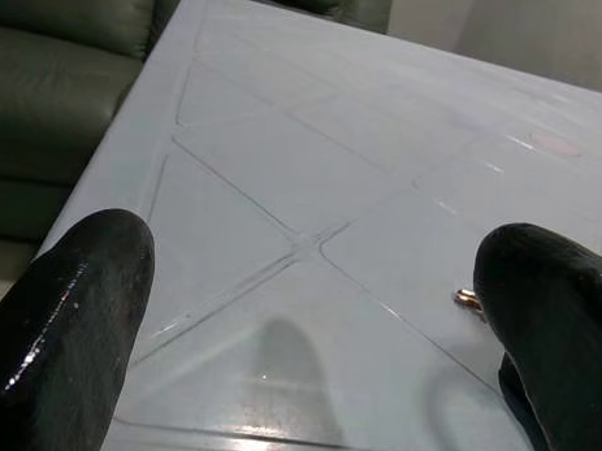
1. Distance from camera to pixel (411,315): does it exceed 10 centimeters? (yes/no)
yes
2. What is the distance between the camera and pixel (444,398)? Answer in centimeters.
approx. 17.7 centimeters
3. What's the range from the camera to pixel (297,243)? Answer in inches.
approx. 9.0 inches
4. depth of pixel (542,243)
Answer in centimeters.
approx. 8.8 centimeters
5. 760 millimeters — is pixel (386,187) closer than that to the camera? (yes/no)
yes
